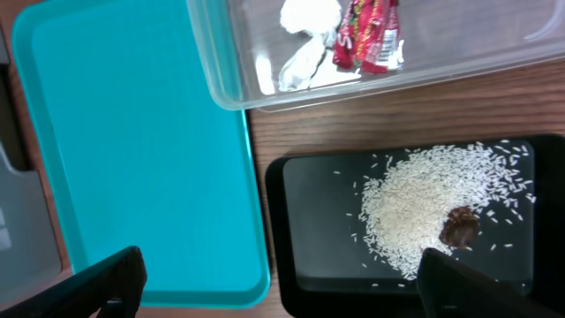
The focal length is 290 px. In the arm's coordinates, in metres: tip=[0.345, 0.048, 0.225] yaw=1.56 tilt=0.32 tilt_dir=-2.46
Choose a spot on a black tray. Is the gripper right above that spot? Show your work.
Black tray: at (327, 282)
Where the gripper would land: (324, 152)
Offset right in the image: about 0.008 m
Offset up in the image: about -0.159 m
Image right, in the arm's axes = (cos(yaw), sin(yaw)) = (cos(1.56), sin(1.56)) = (0.011, 1.000)
Image up, in the arm's axes = (-sin(yaw), cos(yaw)) = (-1.000, 0.011)
Move = offset right * image right + offset up * image up = 0.008 * (0.011, 1.000) + (-0.159) * (-1.000, 0.011) = (0.159, 0.006) m
New position = tip + move = (0.345, 0.048) + (0.159, 0.006) = (0.504, 0.054) m
Distance to move = sqrt(0.159^2 + 0.006^2) = 0.159 m
Lined up (within 0.02 m)? 0.159 >= 0.02, so no
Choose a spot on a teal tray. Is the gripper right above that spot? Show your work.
Teal tray: at (146, 149)
Where the gripper would land: (324, 152)
Offset right in the image: about -0.229 m
Offset up in the image: about -0.006 m
Image right, in the arm's axes = (cos(yaw), sin(yaw)) = (cos(1.56), sin(1.56)) = (0.011, 1.000)
Image up, in the arm's axes = (-sin(yaw), cos(yaw)) = (-1.000, 0.011)
Move = offset right * image right + offset up * image up = -0.229 * (0.011, 1.000) + (-0.006) * (-1.000, 0.011) = (0.003, -0.229) m
New position = tip + move = (0.345, 0.048) + (0.003, -0.229) = (0.348, -0.181) m
Distance to move = sqrt(0.003^2 + (-0.229)^2) = 0.229 m
Lined up (within 0.02 m)? 0.229 >= 0.02, so no
